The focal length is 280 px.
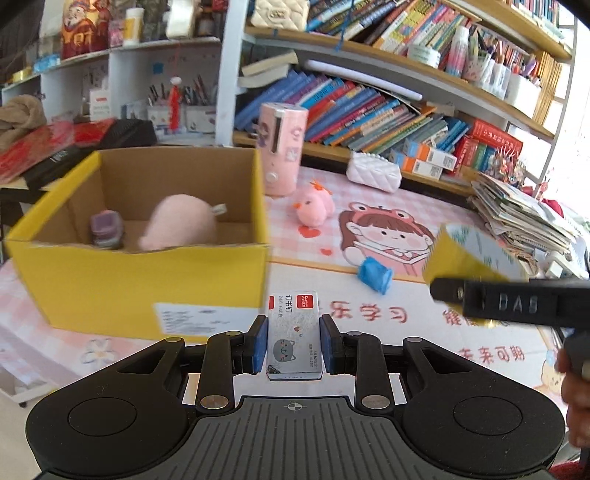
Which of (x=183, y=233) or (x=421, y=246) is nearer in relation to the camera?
(x=183, y=233)

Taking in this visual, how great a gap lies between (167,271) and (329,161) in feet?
1.859

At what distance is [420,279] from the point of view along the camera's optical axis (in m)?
0.374

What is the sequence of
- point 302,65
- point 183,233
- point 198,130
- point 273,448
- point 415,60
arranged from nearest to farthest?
point 273,448 → point 183,233 → point 415,60 → point 302,65 → point 198,130

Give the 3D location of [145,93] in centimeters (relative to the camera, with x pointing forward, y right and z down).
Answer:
(74.2, -53.3, -56.7)

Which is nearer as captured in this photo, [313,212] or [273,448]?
[273,448]

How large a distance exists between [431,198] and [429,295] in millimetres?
405

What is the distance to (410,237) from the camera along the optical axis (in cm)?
46.4

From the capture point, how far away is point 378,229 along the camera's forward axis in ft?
1.529

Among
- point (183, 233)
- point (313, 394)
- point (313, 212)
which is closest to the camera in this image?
point (313, 394)

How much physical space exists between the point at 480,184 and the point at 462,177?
3.55 inches

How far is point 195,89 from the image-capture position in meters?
0.717

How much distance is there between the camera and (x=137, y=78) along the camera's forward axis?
2.217 feet

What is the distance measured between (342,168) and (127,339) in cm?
59.8

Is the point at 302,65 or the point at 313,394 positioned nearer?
the point at 313,394

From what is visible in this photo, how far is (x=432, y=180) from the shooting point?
0.654 meters

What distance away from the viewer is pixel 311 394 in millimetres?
220

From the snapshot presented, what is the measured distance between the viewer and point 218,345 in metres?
0.089

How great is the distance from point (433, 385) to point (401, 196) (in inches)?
24.03

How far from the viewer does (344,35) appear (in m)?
0.509

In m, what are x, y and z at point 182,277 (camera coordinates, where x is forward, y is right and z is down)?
(0.186, -0.082, 0.016)

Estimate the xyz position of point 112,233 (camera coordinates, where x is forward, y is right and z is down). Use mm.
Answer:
(292, -233, -27)

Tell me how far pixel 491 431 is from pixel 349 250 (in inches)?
14.40
